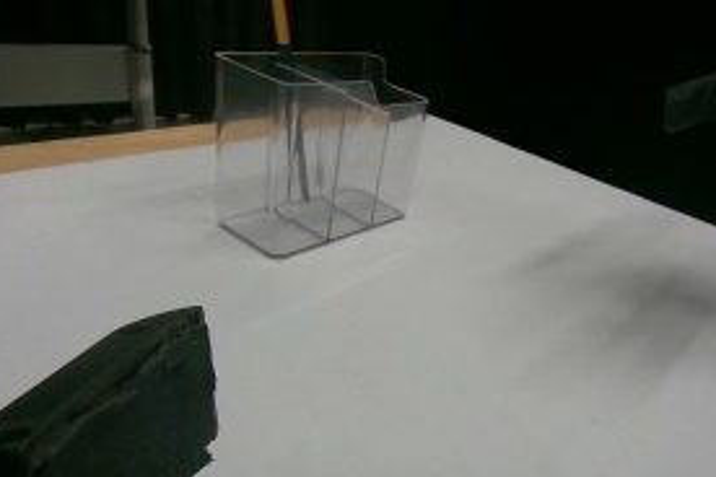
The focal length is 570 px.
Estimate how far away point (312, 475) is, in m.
0.210
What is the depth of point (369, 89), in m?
0.328
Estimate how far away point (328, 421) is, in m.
0.235
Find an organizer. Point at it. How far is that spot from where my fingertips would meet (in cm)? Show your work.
Where the fingertips would meet: pixel (483, 348), depth ~ 11.4 cm
Organizer: pixel (320, 123), depth ~ 30.8 cm
Forward = object depth - fingertip depth = 30.8 - 11.4 = 19.4 cm
Right of the fingertips ~ -7.3 cm
Down from the fingertips ~ -11.1 cm
Distance = sqrt(forward**2 + right**2 + down**2) = sqrt(19.4**2 + (-7.3)**2 + (-11.1)**2) = 23.5 cm
